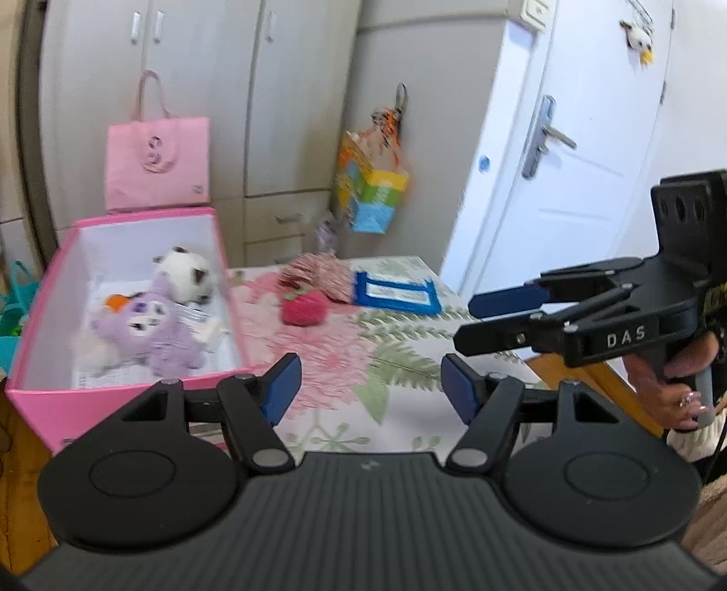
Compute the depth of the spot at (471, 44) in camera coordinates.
It's roughly 60.3 cm from the lens.

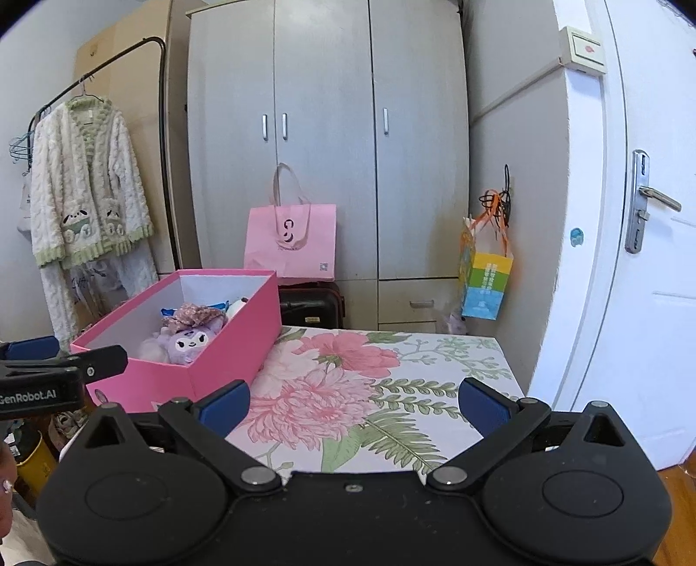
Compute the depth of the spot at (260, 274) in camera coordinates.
It's roughly 52.1 cm from the lens.

